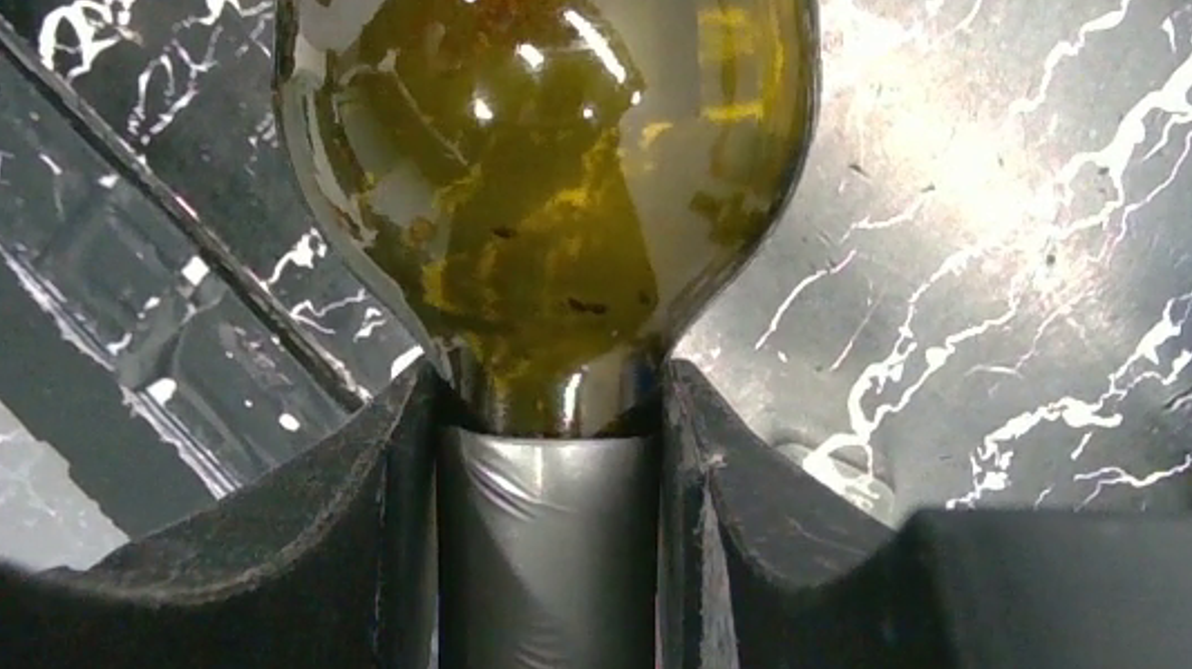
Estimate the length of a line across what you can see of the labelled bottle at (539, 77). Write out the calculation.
Actual size ≈ 6.6 cm
Edge pixels: (280, 77), (815, 77)
Apparent size = 815 - 280 = 535 px
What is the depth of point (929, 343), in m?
0.369
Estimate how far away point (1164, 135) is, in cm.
34.7
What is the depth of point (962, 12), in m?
0.352
